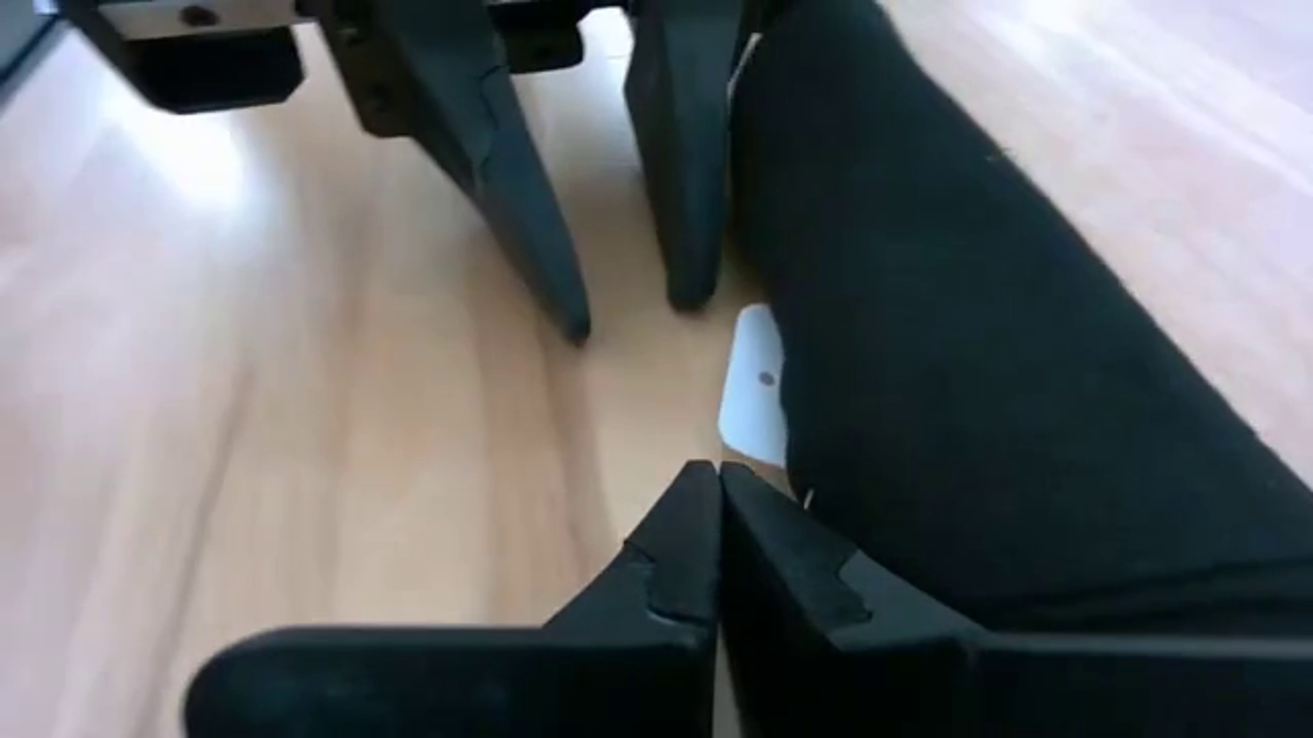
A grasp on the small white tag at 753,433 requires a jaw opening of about 0.4 inches.
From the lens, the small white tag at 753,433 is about 4.8 inches away.
